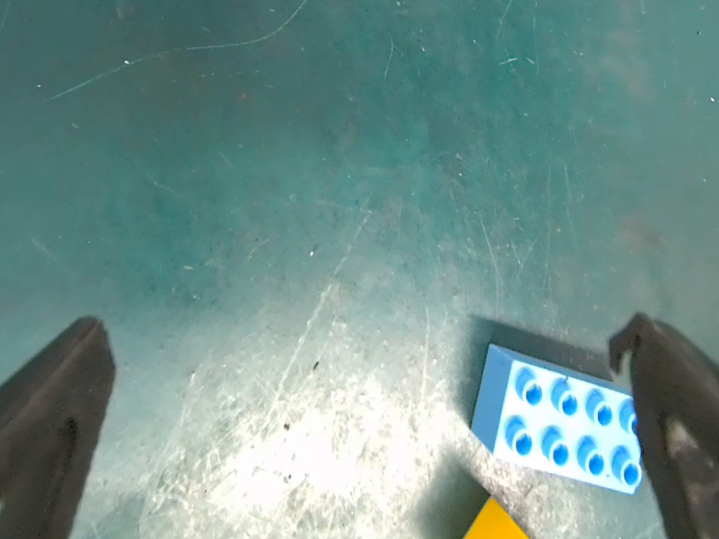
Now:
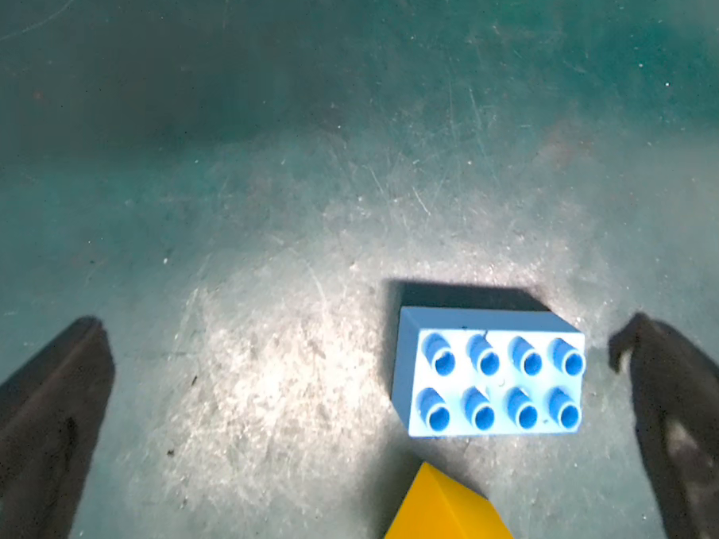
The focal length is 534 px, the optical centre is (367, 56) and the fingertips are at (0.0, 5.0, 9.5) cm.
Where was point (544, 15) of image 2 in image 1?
[630, 120]
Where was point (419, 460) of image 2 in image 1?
[487, 494]
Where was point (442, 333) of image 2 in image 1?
[531, 369]
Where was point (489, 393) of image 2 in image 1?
[566, 433]
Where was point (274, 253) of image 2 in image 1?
[395, 269]
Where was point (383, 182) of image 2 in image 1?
[488, 230]
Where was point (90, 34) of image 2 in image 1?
[289, 57]
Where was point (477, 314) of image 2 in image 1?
[552, 366]
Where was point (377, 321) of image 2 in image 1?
[467, 352]
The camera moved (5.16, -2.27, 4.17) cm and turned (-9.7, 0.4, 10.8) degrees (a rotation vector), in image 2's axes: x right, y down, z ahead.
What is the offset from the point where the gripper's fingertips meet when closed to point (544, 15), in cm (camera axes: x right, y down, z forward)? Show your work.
Same point in image 1: (630, 120)
Lens distortion: small
Corrected for the turn = (630, 120) rotated by (9.7, -0.4, -10.8) degrees = (625, -20)
Shift in x = 625 - 544 = 81 px
Pixels from centre = 625 - 367 = 258 px
Depth = (focal length * move right - pixels from centre * move ahead) / shift = (534 * 5.16 - 258 * 4.17) / 81 = (2755.44 - 1075.86) / 81 = 1679.58 / 81 = 20.7 cm
Right of the camera = (x - centre x) * depth / focal length = (544 - 367) * 20.7 / 534 = 6.9 cm
Down from the camera = (y - centre y) * depth / focal length = (15 - 56) * 20.7 / 534 = -1.6 cm
Offset = (right, down, depth) - fingertips = (6.9, -1.6, 20.7) - (0.0, 5.0, 9.5) = (6.9, -6.6, 11.2) cm
Between the fingers? no
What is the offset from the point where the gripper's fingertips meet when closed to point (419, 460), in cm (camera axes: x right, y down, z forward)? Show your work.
Same point in image 1: (487, 494)
Lens distortion: small
Corrected for the turn = (487, 494) rotated by (9.7, -0.4, -10.8) degrees = (534, 335)
Shift in y = 335 - 460 = -125 px
Pixels from centre = 335 - 56 = 279 px
Depth = (focal length * move down - pixels from centre * move ahead) / shift = (534 * (-2.27) - 279 * 4.17) / (-125) = (-1212.18 - 1163.43) / (-125) = -2375.61 / (-125) = 19.0 cm
Right of the camera: about 1.9 cm
Down from the camera: about 13.5 cm
Offset = (right, down, depth) - fingertips = (1.9, 13.5, 19.0) - (0.0, 5.0, 9.5) = (1.9, 8.5, 9.5) cm
Between the fingers? no
